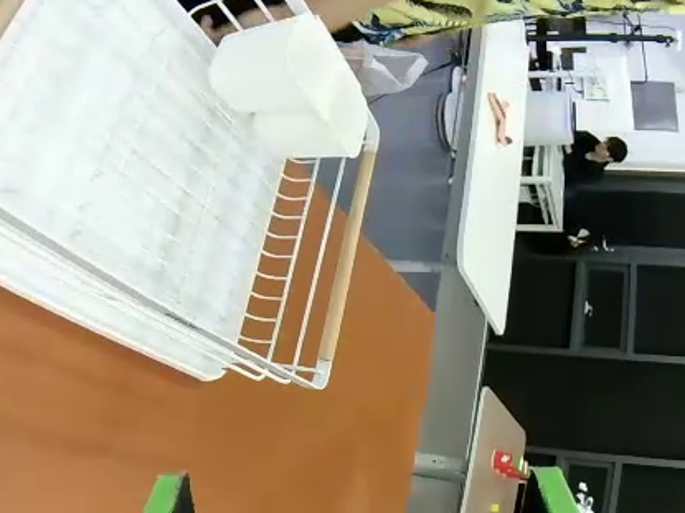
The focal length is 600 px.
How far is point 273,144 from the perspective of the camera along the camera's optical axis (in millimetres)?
618

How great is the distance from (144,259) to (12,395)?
0.178 meters

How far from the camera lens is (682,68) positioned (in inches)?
198.14

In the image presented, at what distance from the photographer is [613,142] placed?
4.741 m

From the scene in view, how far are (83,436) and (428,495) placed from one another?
11.173 feet

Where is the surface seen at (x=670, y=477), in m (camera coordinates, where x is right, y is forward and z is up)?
(2.710, 4.158, -1.757)

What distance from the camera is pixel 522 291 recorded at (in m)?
5.448

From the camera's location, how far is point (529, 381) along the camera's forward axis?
16.639ft

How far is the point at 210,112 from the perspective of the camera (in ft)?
2.000

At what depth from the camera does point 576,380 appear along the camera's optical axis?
487.4 centimetres

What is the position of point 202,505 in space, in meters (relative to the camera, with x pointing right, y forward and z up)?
(-0.152, 0.589, -0.264)

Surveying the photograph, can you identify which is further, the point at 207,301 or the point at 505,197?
the point at 505,197

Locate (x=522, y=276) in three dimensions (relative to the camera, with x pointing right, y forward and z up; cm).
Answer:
(170.5, 550.9, -16.9)

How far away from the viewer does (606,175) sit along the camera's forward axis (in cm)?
550.4

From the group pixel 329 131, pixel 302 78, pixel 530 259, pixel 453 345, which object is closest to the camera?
pixel 302 78

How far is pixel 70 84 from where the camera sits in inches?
17.45

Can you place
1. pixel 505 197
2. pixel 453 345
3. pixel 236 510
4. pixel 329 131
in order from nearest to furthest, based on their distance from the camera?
pixel 329 131 → pixel 236 510 → pixel 505 197 → pixel 453 345

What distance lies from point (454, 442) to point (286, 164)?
4.441 metres

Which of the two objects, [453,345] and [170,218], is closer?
[170,218]

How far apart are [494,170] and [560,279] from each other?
13.253 ft

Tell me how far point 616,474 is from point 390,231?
9.967 ft

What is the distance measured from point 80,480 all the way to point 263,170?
16.01 inches

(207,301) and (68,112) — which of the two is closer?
(68,112)
